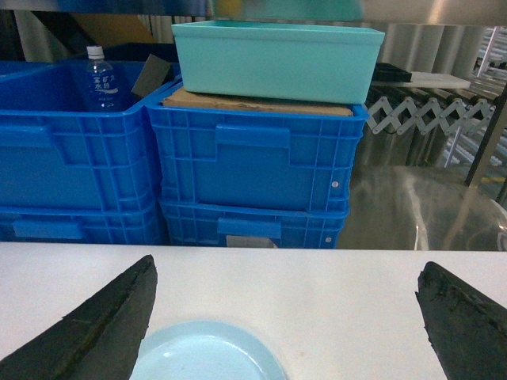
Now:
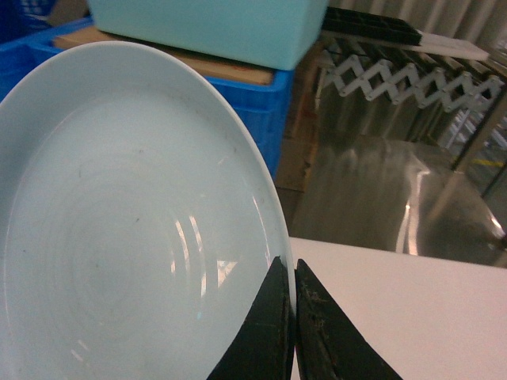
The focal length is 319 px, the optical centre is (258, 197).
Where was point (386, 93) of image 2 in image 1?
[389, 125]
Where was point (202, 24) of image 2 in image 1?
[285, 75]
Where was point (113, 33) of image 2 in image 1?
[198, 92]
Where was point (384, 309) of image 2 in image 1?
hidden
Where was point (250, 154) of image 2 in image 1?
moved
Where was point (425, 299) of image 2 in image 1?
out of view
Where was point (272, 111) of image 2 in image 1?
[361, 137]
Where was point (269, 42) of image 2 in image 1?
[344, 83]
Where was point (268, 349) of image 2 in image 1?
on the gripper
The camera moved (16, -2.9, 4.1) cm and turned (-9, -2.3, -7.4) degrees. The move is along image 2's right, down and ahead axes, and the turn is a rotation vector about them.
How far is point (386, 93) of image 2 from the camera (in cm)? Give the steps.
In image 1: (389, 125)
Lens distortion: small
Corrected for the turn = (389, 125) rotated by (9, 2.3, 7.4) degrees = (423, 88)
Shift in x = 423 − 386 = 37 px
Pixels from centre = 423 − 258 = 165 px
Depth = (focal length × move right − pixels from centre × move ahead) / shift = (319 × 16 − 165 × 4.1) / 37 = (5104 − 676.5) / 37 = 4427.5 / 37 = 119.7 cm
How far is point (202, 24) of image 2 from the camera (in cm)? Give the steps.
In image 1: (285, 75)
Lens distortion: small
Corrected for the turn = (285, 75) rotated by (9, 2.3, 7.4) degrees = (321, 19)
Shift in x = 321 − 202 = 119 px
Pixels from centre = 321 − 258 = 63 px
Depth = (focal length × move right − pixels from centre × move ahead) / shift = (319 × 16 − 63 × 4.1) / 119 = (5104 − 258.3) / 119 = 4845.7 / 119 = 40.7 cm
